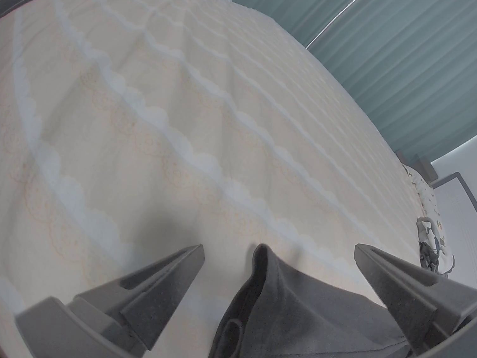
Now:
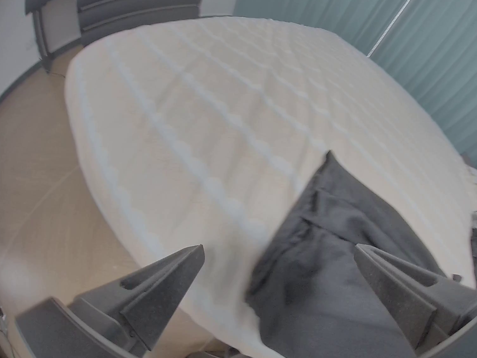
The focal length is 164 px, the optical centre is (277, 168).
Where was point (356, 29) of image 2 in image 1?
[297, 17]
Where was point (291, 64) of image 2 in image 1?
[167, 45]
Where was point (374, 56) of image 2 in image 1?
[313, 48]
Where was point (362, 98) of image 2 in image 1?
[298, 105]
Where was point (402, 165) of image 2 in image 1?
[357, 220]
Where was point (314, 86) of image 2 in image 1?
[201, 88]
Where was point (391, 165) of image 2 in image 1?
[344, 234]
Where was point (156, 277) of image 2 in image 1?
on the gripper
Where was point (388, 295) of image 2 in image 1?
on the gripper
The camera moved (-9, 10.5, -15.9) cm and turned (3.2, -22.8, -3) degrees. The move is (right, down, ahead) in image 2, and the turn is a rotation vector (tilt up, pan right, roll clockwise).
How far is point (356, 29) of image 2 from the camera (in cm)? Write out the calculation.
Match in image 1: (297, 17)
Lens distortion: too large to triangulate
Depth by eye ~ 105.1 cm
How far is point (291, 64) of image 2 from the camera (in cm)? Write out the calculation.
Match in image 1: (167, 45)
Lens distortion: too large to triangulate
Depth by eye ~ 35.1 cm
